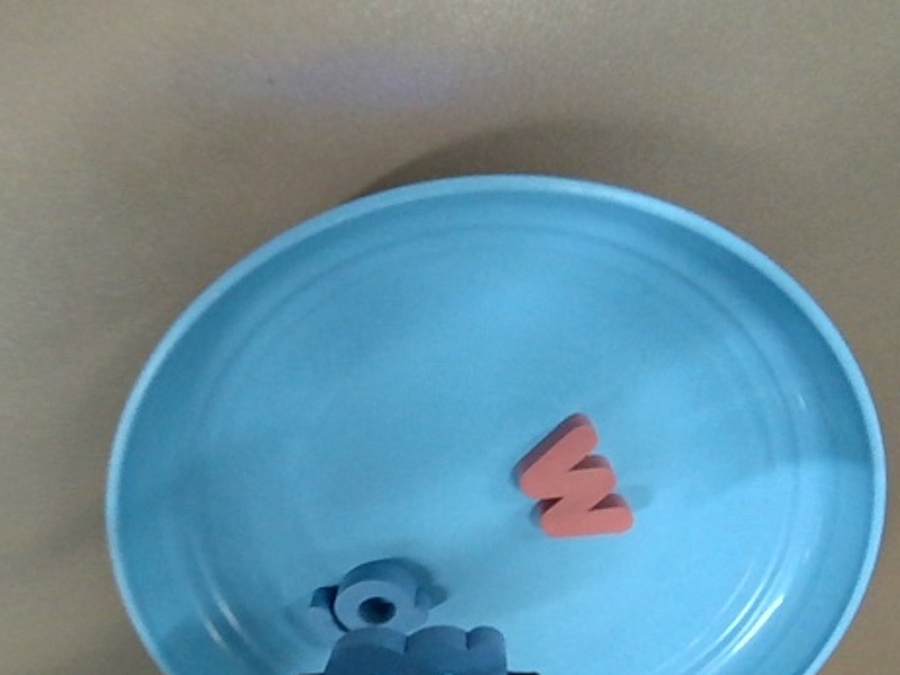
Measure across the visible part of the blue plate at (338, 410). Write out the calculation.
Real span ≈ 18.6 cm
Opposite edges: (117, 433), (881, 512)
Span in the image = √((881 − 117)² + (512 − 433)²) = 768 px
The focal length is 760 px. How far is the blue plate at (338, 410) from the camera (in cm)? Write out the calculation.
Depth = focal length × real span / span in the image = 760 × 18.6 / 768 = 18.4 cm
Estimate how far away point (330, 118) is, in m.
0.168
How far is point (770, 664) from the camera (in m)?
0.219
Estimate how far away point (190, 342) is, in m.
0.170
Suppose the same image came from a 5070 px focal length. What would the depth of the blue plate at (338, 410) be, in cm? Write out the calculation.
Depth = focal length × real span / span in the image = 5070 × 18.6 / 768 = 122.8 cm
